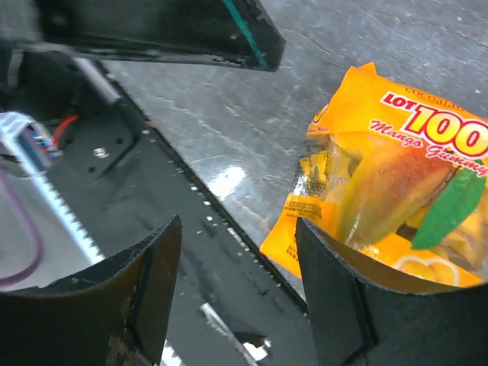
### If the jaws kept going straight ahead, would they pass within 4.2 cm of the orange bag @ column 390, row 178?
no

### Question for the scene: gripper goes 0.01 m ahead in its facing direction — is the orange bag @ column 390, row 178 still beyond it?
yes

